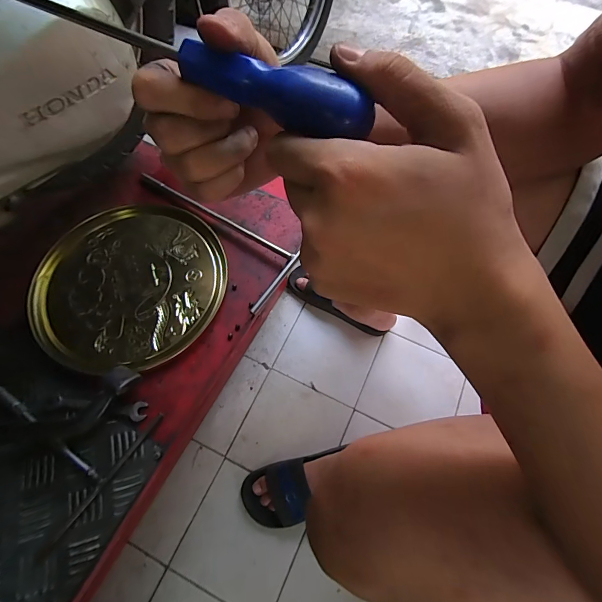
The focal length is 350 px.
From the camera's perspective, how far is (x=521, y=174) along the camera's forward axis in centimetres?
30.2

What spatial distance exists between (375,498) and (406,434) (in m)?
0.050

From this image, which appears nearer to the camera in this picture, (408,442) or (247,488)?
(408,442)

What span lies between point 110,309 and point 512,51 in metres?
1.696

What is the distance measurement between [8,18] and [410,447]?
385 millimetres

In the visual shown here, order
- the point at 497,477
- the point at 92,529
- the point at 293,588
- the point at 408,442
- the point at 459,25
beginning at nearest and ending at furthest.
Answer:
the point at 497,477, the point at 408,442, the point at 92,529, the point at 293,588, the point at 459,25

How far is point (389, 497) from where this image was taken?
0.202 meters

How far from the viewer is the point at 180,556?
0.642 meters

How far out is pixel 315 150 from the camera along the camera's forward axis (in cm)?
13.6

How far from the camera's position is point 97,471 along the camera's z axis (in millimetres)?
389

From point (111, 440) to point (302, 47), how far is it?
1262mm

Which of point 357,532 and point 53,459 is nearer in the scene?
point 357,532

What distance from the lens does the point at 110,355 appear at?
451 millimetres

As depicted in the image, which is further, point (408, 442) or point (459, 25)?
point (459, 25)

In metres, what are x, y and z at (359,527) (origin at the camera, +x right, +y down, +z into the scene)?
(0.034, 0.132, 0.203)

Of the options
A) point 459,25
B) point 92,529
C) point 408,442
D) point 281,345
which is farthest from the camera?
point 459,25

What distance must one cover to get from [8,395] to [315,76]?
500 millimetres

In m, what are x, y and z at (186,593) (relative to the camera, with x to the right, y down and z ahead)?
(-0.204, 0.522, 0.622)

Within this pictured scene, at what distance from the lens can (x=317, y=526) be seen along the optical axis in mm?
222

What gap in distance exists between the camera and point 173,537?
0.653 m

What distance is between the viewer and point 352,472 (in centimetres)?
22.1

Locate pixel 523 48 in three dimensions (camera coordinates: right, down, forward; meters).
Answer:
(0.870, -0.986, 1.364)

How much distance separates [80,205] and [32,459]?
0.379 meters
